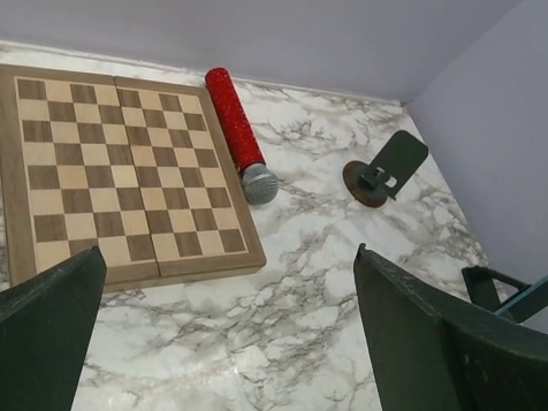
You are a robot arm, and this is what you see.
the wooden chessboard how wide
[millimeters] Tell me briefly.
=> Just about 284 millimeters.
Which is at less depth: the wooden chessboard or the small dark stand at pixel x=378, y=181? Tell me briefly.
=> Should be the wooden chessboard.
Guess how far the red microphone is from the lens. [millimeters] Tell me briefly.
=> Its depth is about 606 millimeters.
